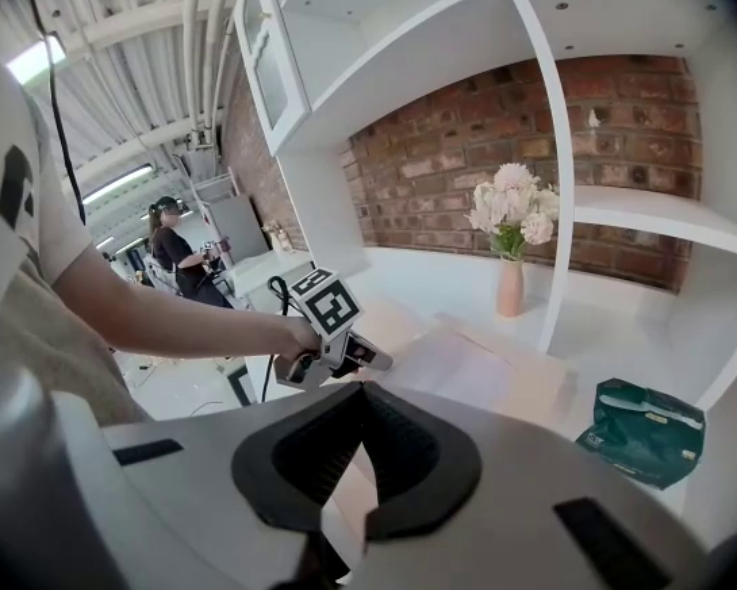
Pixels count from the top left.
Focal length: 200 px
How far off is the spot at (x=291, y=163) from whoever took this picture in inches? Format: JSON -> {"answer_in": 23.1}
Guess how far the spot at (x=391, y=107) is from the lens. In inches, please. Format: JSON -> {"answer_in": 16.3}
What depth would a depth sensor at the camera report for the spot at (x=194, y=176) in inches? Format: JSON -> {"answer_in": 115.4}
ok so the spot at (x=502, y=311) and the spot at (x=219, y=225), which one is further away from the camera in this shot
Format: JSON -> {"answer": "spot at (x=219, y=225)"}
